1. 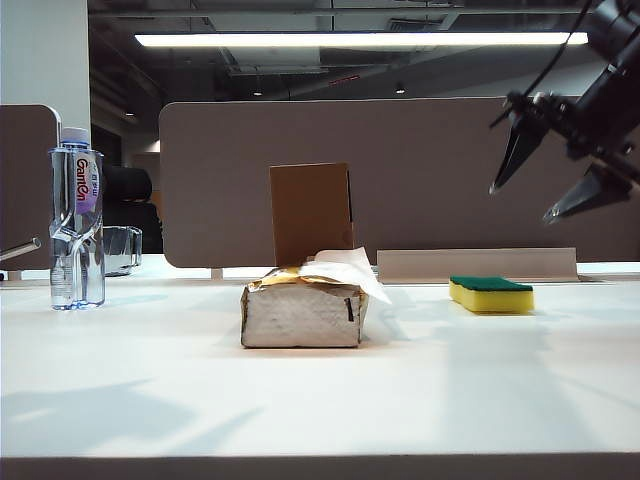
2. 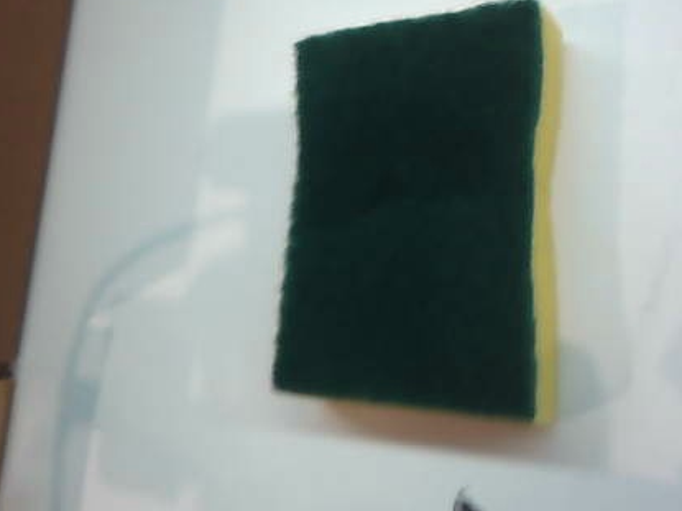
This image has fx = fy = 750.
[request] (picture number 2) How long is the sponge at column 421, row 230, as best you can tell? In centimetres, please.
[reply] 10 cm
